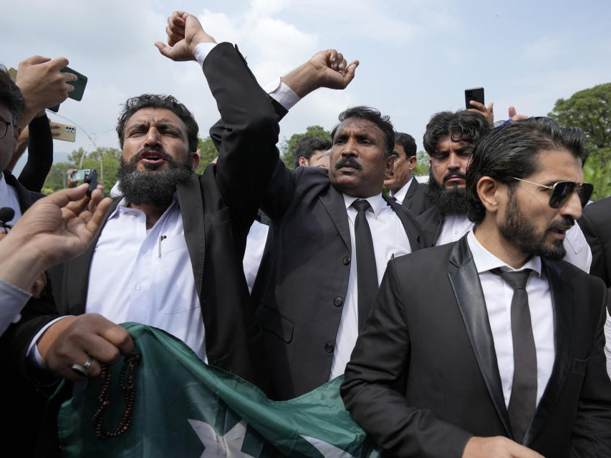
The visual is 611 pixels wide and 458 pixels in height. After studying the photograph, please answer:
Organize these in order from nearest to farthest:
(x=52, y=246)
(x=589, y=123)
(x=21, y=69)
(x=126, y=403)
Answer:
(x=52, y=246), (x=126, y=403), (x=21, y=69), (x=589, y=123)

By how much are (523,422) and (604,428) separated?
1.27 ft

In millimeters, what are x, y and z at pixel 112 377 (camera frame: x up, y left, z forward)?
(-585, 762, 1739)

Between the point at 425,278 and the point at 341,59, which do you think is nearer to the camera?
the point at 425,278

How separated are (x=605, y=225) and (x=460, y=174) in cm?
103

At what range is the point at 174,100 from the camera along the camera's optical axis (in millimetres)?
3046

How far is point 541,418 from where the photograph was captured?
1.76 m

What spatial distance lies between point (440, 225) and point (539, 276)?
1506 millimetres

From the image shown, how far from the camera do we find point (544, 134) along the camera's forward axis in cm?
211

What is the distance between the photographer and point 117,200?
271cm

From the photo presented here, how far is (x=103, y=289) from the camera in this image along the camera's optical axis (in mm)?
2275

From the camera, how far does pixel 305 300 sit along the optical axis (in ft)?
8.76

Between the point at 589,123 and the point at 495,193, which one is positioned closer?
the point at 495,193

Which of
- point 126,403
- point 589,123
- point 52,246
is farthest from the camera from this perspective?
point 589,123

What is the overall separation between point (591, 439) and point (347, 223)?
5.52ft

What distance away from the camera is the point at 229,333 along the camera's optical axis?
2.21 metres

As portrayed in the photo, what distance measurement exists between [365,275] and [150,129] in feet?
5.36

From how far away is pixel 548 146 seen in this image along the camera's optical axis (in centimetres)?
207

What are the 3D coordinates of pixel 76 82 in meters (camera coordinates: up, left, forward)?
(0.99, 1.56, 2.99)

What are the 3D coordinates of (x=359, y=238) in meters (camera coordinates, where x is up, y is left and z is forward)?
(-0.06, -0.36, 2.93)

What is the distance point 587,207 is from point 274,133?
2.31 metres

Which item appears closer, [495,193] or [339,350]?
[495,193]

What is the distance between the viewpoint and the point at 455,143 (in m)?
3.59
